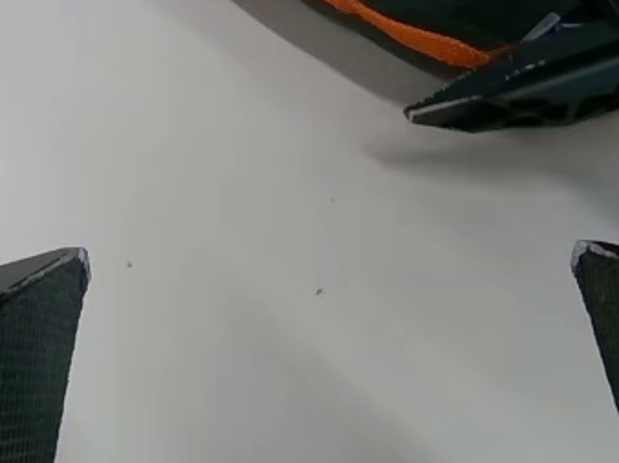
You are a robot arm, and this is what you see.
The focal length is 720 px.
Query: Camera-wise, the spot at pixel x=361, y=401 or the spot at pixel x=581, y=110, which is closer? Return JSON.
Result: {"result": "spot at pixel x=361, y=401"}
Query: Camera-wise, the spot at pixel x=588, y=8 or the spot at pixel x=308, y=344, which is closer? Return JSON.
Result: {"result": "spot at pixel x=308, y=344"}
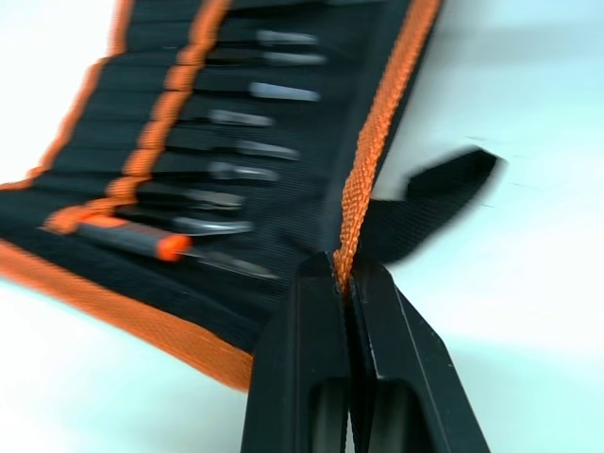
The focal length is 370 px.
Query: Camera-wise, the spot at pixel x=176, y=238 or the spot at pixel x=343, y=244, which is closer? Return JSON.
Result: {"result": "spot at pixel x=343, y=244"}
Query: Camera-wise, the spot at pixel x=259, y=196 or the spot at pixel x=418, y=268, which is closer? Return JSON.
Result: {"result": "spot at pixel x=418, y=268"}
